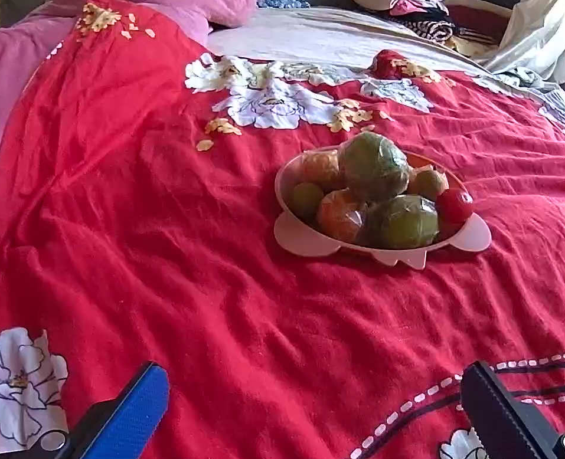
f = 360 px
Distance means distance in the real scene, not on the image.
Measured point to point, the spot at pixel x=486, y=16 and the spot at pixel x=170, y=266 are 78.5 inches apart.
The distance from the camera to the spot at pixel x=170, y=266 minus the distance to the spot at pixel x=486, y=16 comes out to -47.5 inches.
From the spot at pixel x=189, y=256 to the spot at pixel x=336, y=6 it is 82.0 inches.
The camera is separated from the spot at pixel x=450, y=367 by 6.8 inches.
